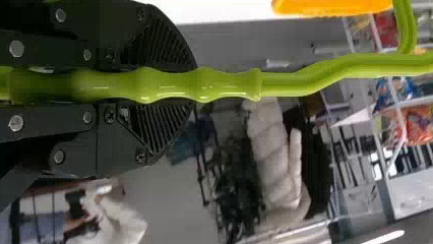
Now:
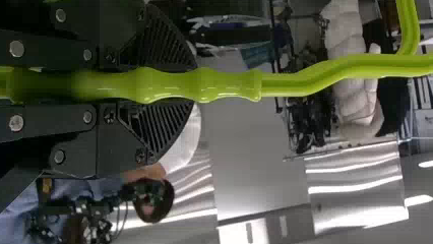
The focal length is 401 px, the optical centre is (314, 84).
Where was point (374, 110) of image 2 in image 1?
[300, 193]
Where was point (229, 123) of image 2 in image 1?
[152, 226]
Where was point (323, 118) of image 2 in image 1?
[251, 206]
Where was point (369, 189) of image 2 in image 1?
out of view
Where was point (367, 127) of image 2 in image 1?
[295, 210]
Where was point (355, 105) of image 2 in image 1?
[281, 190]
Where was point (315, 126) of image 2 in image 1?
[244, 215]
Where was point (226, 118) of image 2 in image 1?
[148, 221]
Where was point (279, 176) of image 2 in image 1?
out of view
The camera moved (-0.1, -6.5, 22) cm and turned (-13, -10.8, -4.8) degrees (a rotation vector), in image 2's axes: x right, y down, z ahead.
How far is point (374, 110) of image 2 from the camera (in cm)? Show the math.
Match in image 1: (300, 193)
Lens distortion: small
Corrected for the turn = (300, 193) rotated by (13, 10.8, 4.8) degrees = (370, 102)
Disparity in y = 102 - 110 = -8 px, too small to triangulate
Estimated depth: about 358.4 cm
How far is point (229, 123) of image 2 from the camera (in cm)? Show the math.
Match in image 1: (152, 226)
Lens distortion: small
Corrected for the turn = (152, 226) rotated by (13, 10.8, 4.8) degrees = (234, 115)
Disparity in y = 115 - 123 = -8 px, too small to triangulate
Estimated depth: about 495.1 cm
